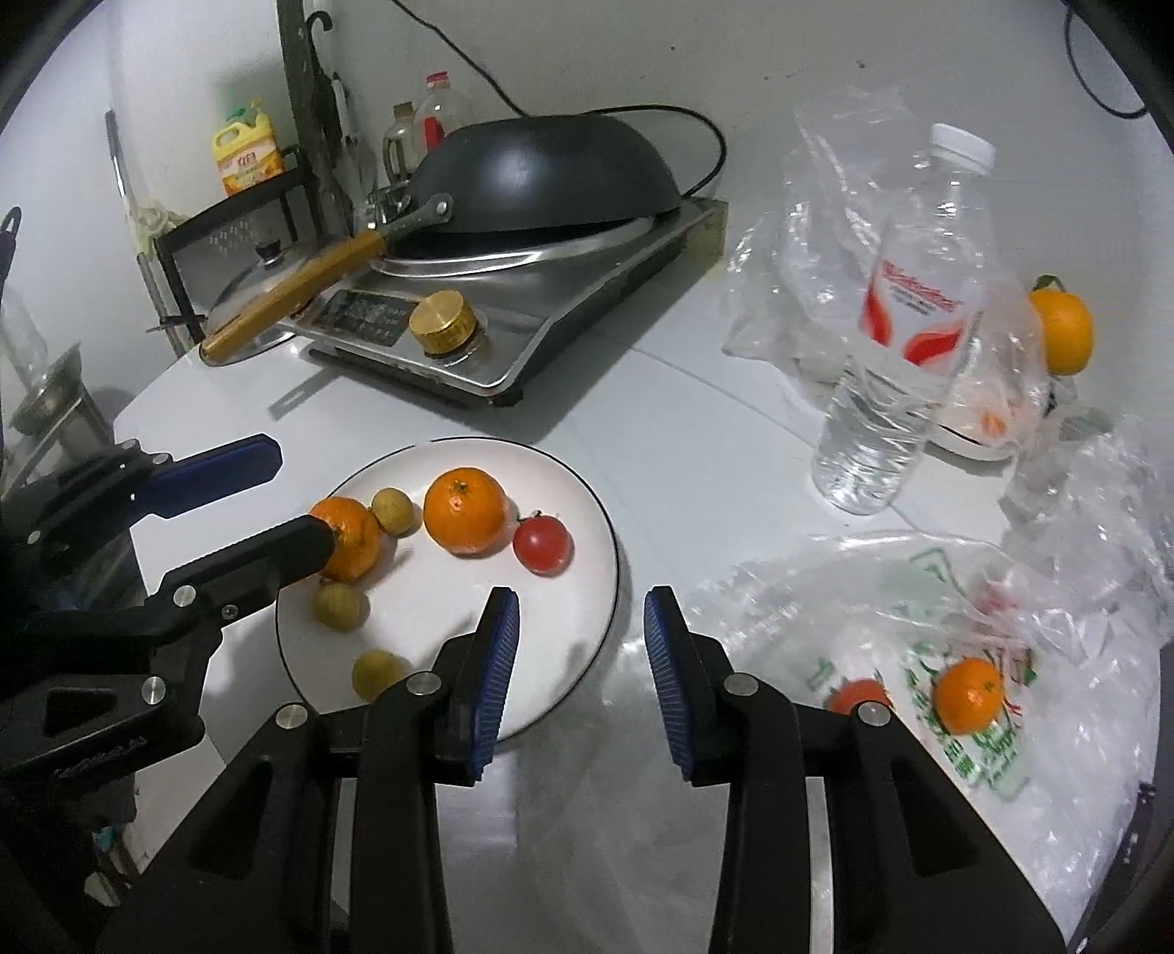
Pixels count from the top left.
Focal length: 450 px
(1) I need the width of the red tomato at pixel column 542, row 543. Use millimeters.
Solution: 32 mm
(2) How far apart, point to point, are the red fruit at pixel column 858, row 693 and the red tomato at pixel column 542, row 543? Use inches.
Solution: 6.5 in
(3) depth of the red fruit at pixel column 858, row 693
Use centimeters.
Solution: 15.5 cm
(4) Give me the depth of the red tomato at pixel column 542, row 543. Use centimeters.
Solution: 21.3 cm
